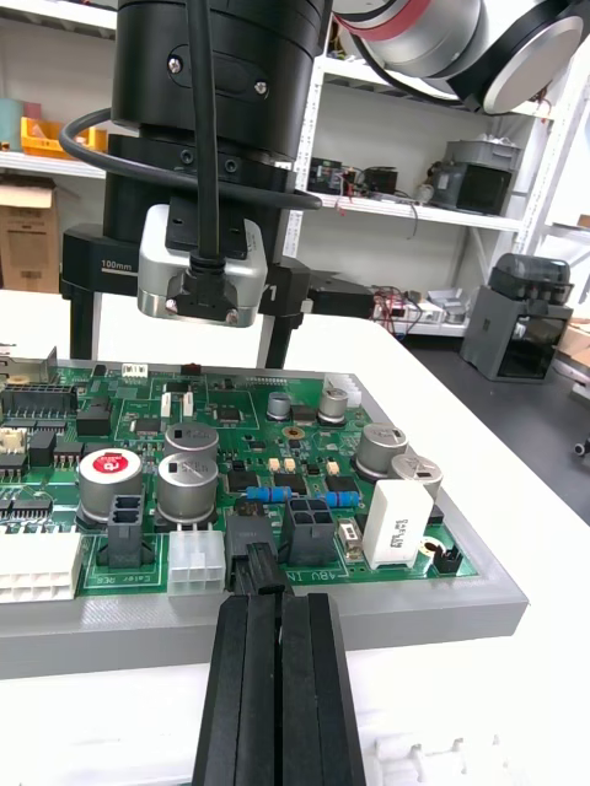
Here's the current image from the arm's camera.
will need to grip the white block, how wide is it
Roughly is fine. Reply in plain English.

The white block has a width of 16 mm.

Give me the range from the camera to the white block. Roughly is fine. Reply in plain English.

From the lens, the white block is about 136 mm away.

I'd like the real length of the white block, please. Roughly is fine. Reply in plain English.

The object referred to as the white block is roughly 26 mm long.

